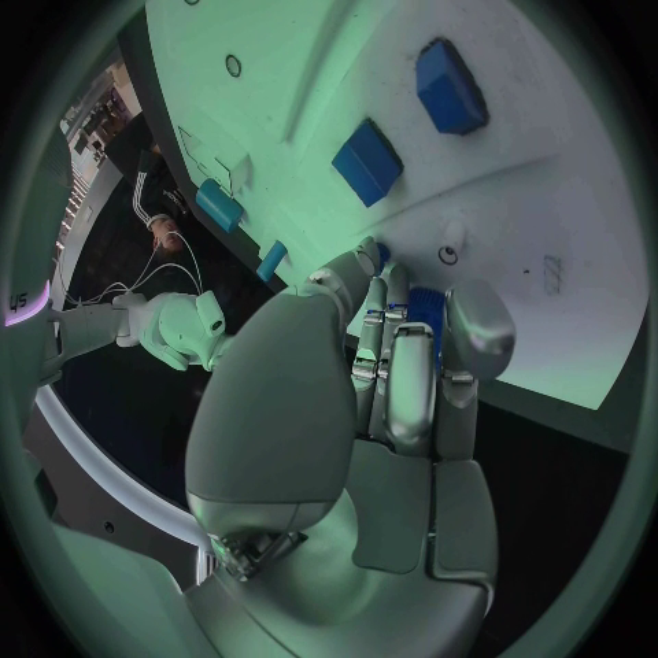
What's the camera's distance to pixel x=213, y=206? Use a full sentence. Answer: The distance between the lens and pixel x=213, y=206 is 18.5 cm.
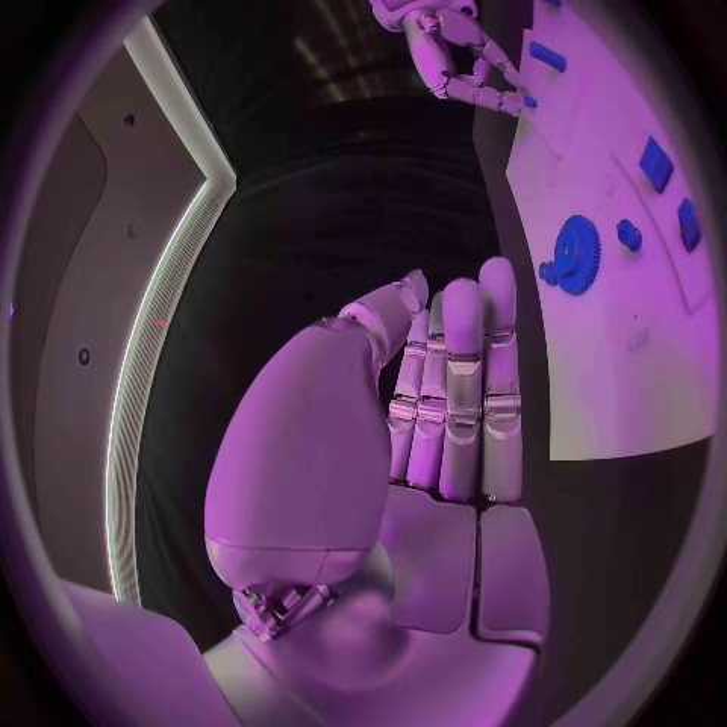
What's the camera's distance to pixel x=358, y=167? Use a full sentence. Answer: The distance between the lens and pixel x=358, y=167 is 87.6 cm.
